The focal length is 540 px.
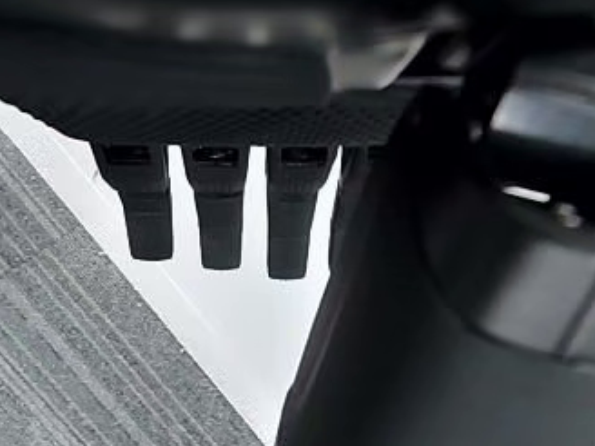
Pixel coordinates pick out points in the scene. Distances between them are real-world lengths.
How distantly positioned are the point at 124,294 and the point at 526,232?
0.61m

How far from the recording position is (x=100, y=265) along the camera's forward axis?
59.9 cm

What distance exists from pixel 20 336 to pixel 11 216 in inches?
5.10

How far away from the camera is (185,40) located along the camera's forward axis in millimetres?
52

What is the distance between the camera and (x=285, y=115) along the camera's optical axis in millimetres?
76

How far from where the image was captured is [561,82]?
0.05 meters

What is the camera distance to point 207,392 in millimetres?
612

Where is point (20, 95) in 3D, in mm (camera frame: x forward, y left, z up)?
(61, 31, 14)

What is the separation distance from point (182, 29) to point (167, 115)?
30 millimetres

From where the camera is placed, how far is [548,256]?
4.0cm

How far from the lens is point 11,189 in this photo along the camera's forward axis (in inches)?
22.73

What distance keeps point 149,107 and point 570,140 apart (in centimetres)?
4.8

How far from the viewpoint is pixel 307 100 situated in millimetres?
61

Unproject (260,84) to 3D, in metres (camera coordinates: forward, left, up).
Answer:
(0.058, 0.004, 0.014)

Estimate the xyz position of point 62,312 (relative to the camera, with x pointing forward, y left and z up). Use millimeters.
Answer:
(562, 253, -95)

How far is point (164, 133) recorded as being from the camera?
85 millimetres

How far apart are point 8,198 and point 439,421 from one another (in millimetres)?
621
